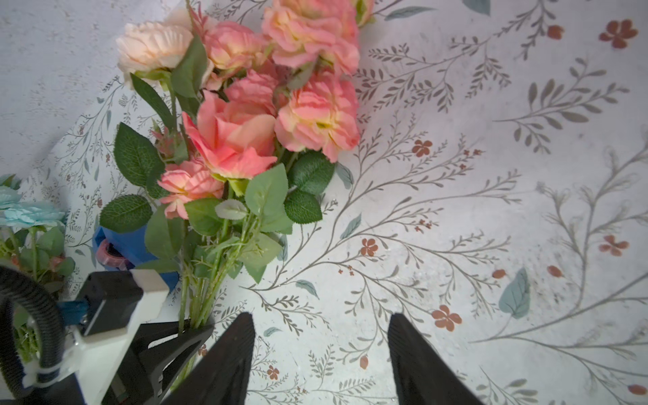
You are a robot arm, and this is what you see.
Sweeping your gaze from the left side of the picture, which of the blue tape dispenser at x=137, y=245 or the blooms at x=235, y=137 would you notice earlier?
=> the blue tape dispenser
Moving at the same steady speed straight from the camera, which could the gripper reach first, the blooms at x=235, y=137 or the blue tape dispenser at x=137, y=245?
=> the blooms
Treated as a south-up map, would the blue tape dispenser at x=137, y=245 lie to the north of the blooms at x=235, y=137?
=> yes
